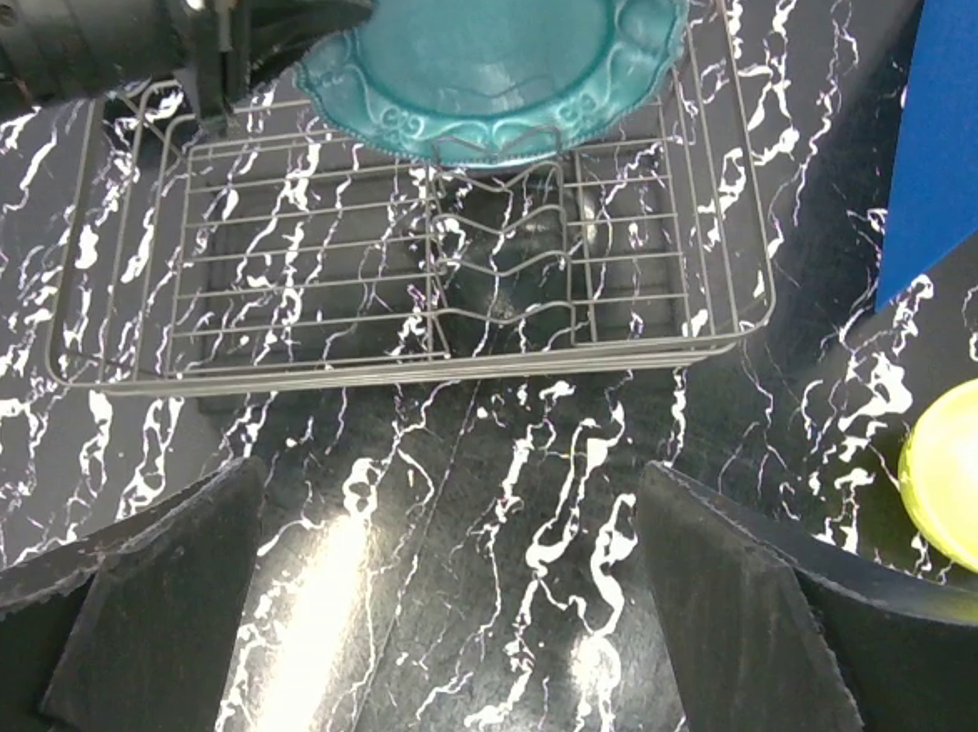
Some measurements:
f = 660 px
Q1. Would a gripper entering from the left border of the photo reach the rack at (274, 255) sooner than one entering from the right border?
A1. yes

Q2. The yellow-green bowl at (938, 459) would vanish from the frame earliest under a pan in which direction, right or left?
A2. left

